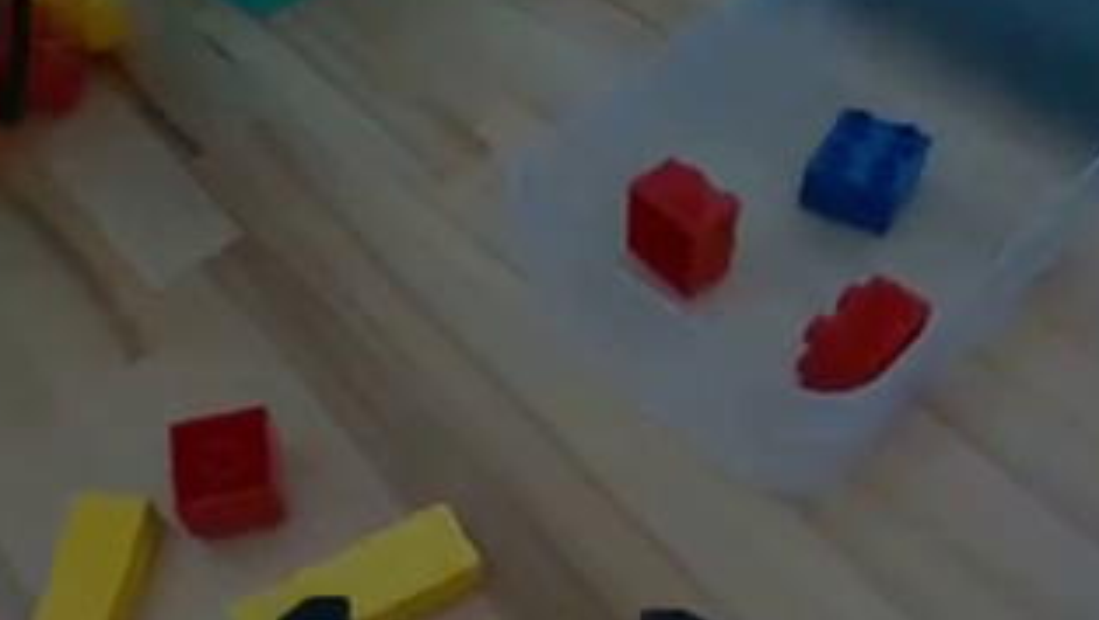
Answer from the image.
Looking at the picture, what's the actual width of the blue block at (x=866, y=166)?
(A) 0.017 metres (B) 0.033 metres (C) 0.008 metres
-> (B) 0.033 metres
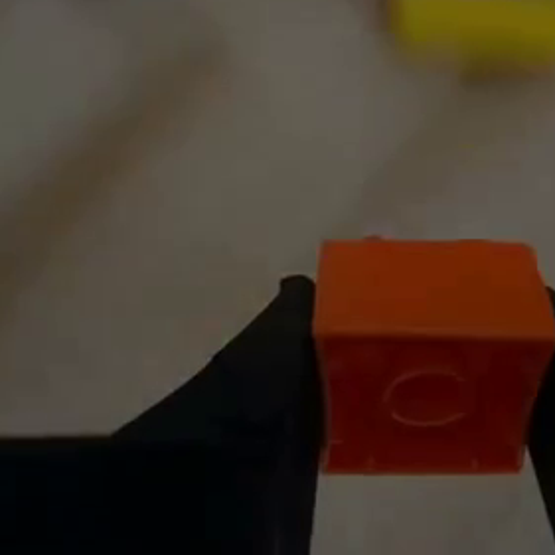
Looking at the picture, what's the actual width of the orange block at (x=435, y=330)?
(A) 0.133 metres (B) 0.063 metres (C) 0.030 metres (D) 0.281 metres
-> (C) 0.030 metres
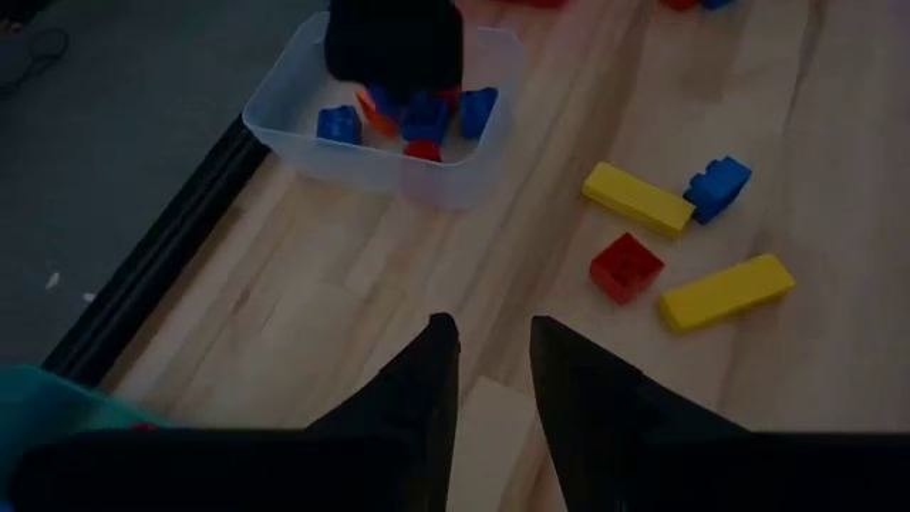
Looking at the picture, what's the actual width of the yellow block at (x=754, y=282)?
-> 0.026 metres.
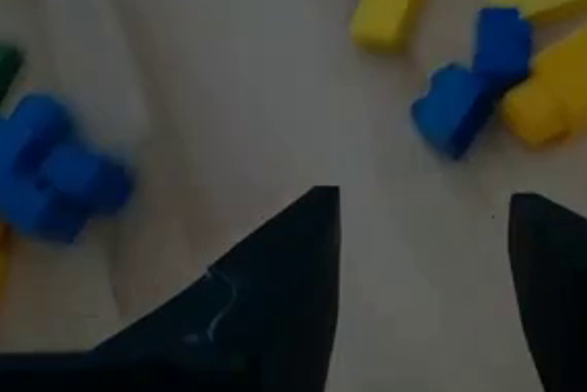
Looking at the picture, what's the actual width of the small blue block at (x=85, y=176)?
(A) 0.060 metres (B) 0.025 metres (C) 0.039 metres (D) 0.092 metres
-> (B) 0.025 metres
